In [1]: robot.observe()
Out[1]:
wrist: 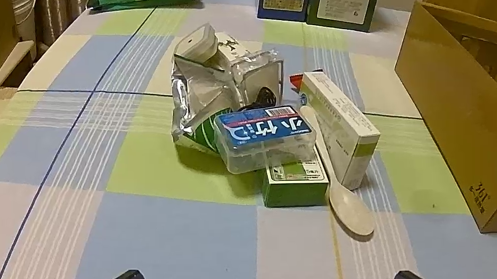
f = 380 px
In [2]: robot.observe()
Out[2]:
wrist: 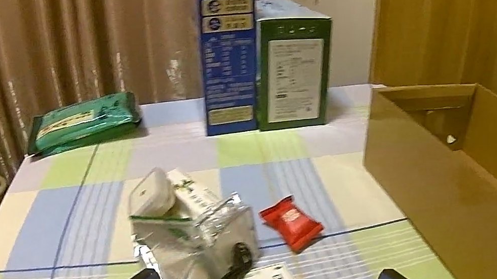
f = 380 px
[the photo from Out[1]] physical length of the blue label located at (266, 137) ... 7.2cm
